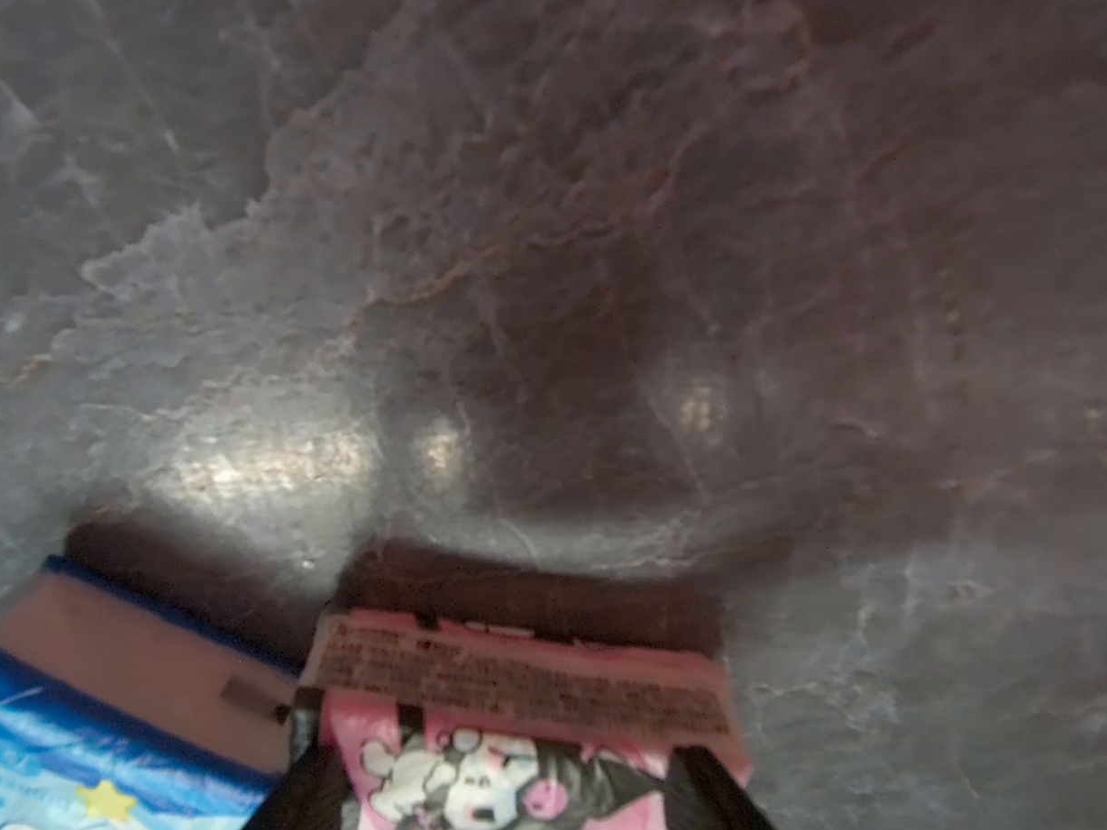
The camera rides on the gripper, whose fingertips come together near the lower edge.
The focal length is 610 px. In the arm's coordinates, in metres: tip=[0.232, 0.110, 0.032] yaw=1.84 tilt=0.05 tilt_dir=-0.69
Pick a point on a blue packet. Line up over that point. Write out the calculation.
Blue packet: pixel (113, 725)
Where the gripper would land: (498, 787)
Offset right in the image ≈ -0.060 m
Offset up in the image ≈ 0.009 m
Image right, in the arm's axes = (cos(yaw), sin(yaw)) = (cos(1.84), sin(1.84)) = (-0.266, 0.964)
Image up, in the arm's axes = (-sin(yaw), cos(yaw)) = (-0.964, -0.266)
Move = offset right × image right + offset up × image up = -0.060 × (-0.266, 0.964) + 0.009 × (-0.964, -0.266) = (0.007, -0.060) m
Goal = tip + move = (0.232, 0.110) + (0.007, -0.060) = (0.239, 0.050) m
Distance to move = √(0.007² + (-0.060)²) = 0.060 m
Lined up before moving (within 0.02 m)? 0.060 ≥ 0.02, so no
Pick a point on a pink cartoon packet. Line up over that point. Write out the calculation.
Pink cartoon packet: pixel (503, 740)
Where the gripper would land: (498, 787)
Offset right in the image ≈ 0.000 m
Offset up in the image ≈ 0.008 m
Image right, in the arm's axes = (cos(yaw), sin(yaw)) = (cos(1.84), sin(1.84)) = (-0.266, 0.964)
Image up, in the arm's axes = (-sin(yaw), cos(yaw)) = (-0.964, -0.266)
Move = offset right × image right + offset up × image up = 0.000 × (-0.266, 0.964) + 0.008 × (-0.964, -0.266) = (-0.008, -0.002) m
Goal = tip + move = (0.232, 0.110) + (-0.008, -0.002) = (0.224, 0.108) m
Distance to move = √((-0.008)² + (-0.002)²) = 0.008 m
Lined up before moving (within 0.02 m)? 0.008 < 0.02, so yes
